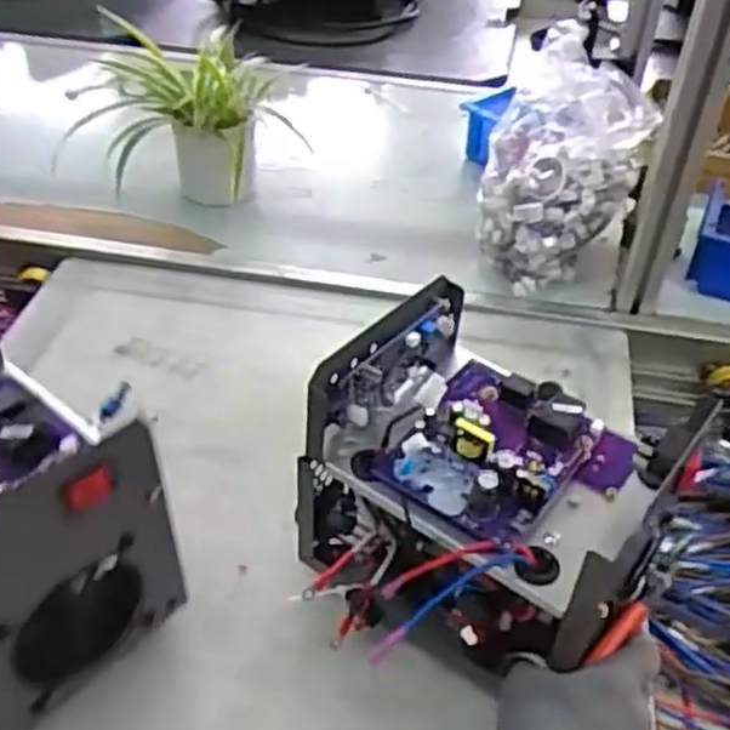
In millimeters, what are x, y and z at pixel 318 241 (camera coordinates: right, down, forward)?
(-55, -145, 1029)

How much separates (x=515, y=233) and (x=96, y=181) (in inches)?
21.32

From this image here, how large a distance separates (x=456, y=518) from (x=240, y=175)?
0.65 m

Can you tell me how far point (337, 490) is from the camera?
0.65 meters

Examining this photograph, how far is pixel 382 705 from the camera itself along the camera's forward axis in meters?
0.59

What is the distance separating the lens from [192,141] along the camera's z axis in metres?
1.04

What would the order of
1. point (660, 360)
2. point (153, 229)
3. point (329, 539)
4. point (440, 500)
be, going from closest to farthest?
point (440, 500) < point (329, 539) < point (660, 360) < point (153, 229)

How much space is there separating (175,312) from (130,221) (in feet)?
0.64

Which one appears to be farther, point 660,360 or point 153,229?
point 153,229

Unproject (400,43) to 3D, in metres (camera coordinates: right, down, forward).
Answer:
(0.062, -0.556, 1.509)

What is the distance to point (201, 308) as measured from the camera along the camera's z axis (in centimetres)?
94.0

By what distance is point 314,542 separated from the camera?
65.1 centimetres

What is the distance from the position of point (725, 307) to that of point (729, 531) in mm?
280

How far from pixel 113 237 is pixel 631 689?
0.77 meters

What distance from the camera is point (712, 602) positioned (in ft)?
2.37

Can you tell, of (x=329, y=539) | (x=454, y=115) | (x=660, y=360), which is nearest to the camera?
(x=329, y=539)

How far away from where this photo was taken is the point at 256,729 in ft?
1.88

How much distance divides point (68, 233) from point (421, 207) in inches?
17.13

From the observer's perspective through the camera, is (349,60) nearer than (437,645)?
No

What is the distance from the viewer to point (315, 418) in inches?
21.97

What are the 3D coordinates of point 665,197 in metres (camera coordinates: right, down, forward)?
(0.298, -0.167, 0.865)

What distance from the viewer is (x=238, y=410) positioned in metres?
0.83

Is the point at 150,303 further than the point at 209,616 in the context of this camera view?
Yes
